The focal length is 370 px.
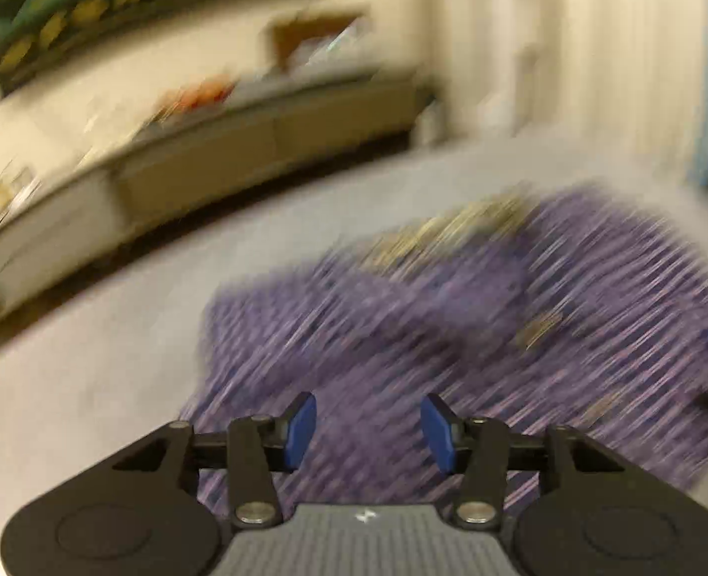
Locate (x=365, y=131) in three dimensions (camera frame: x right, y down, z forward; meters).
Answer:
(0.039, -0.593, 1.331)

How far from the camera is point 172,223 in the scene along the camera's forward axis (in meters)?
1.327

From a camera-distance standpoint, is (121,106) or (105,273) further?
(105,273)

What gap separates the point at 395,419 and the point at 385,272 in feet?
0.333

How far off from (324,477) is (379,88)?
1382 mm

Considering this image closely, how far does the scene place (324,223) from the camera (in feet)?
1.035

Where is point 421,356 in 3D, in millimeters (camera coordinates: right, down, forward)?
(35, 36, 191)

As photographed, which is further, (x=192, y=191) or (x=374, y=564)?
(x=192, y=191)

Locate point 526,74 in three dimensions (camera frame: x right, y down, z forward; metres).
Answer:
(0.798, -1.032, 1.429)

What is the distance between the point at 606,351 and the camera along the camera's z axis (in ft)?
0.570

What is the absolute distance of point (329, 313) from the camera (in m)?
0.220

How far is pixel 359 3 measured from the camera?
133.4 cm

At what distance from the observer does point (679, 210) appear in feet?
0.913

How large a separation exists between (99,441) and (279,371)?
0.417 ft

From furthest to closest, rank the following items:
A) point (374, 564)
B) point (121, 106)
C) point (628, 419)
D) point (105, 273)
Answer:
point (105, 273)
point (121, 106)
point (628, 419)
point (374, 564)

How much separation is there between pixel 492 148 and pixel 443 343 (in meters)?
0.318

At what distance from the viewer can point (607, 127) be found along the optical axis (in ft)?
4.029

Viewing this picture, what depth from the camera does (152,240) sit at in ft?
4.295

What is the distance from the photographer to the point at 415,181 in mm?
356

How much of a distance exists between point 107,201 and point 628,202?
1357 mm

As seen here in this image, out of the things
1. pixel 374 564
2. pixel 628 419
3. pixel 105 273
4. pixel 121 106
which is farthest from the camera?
pixel 105 273

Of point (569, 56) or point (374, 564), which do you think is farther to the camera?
point (569, 56)

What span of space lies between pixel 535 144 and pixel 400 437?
1.378 ft
